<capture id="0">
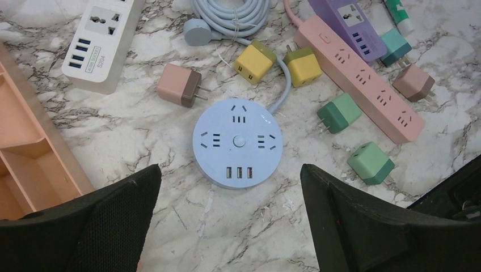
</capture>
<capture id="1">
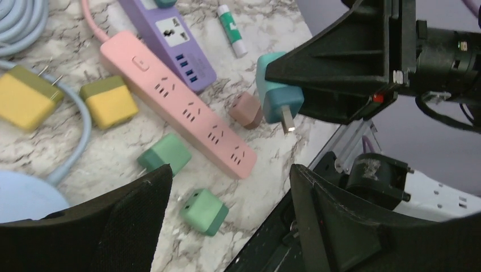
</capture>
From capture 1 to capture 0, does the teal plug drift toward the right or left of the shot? right
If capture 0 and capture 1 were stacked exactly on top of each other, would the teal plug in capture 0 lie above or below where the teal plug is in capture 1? above
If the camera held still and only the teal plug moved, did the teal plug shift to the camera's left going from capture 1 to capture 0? no
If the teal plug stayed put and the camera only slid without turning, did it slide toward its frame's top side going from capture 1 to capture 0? no
